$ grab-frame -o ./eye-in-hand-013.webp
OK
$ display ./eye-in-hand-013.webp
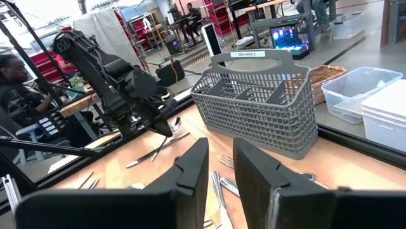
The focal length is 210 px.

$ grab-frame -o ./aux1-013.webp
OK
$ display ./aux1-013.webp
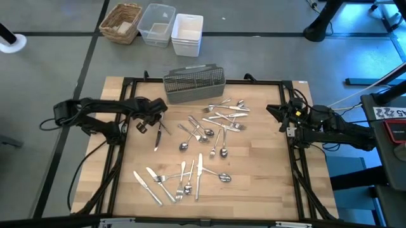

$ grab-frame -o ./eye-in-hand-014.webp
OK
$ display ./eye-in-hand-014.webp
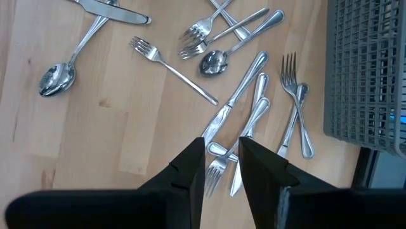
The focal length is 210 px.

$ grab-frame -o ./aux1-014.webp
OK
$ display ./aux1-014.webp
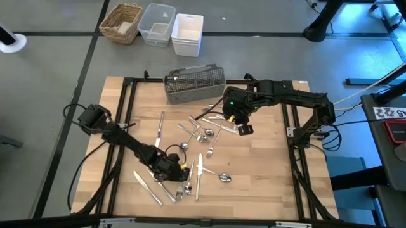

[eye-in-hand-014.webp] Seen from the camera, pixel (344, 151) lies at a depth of 0.4 meters.
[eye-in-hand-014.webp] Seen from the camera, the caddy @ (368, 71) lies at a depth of 0.3 meters.
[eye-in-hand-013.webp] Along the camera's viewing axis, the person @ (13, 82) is 1.8 meters out.
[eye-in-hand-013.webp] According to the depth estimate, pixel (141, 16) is 4.7 meters from the camera.
